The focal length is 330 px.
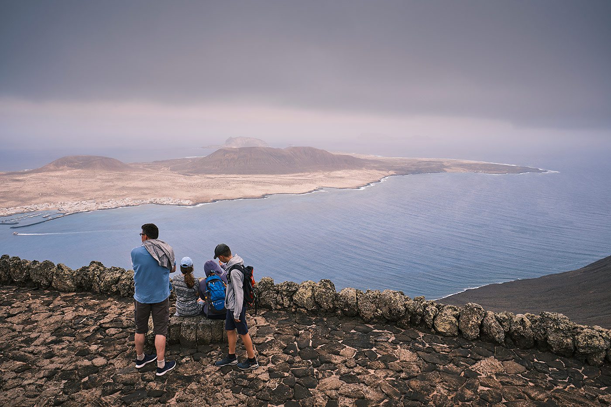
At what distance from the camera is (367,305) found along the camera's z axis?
6.64 m

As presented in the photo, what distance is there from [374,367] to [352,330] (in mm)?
1093

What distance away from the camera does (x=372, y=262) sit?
137ft

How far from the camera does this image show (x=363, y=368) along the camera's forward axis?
17.1 feet

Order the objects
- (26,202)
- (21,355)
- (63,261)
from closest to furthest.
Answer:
1. (21,355)
2. (63,261)
3. (26,202)

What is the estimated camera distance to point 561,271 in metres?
39.1

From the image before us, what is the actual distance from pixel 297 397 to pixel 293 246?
42.3 meters

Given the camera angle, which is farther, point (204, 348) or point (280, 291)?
point (280, 291)

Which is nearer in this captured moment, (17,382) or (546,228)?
(17,382)

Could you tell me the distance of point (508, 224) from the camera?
199ft

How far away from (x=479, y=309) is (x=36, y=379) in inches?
285

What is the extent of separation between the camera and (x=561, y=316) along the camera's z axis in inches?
227

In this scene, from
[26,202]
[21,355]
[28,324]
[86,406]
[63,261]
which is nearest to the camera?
[86,406]

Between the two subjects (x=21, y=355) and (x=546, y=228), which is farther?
(x=546, y=228)

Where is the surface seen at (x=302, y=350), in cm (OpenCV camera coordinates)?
(-6, 251, 568)

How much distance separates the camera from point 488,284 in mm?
34344

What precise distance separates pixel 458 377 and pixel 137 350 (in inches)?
190

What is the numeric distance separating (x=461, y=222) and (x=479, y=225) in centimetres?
306

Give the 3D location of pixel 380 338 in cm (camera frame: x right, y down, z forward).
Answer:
(135, 245, 602)

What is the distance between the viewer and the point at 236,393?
15.3ft

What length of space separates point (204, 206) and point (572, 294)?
186 ft

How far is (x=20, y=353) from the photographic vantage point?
5.52m

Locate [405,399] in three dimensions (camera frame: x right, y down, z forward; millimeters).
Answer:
(1371, 2689, 4555)
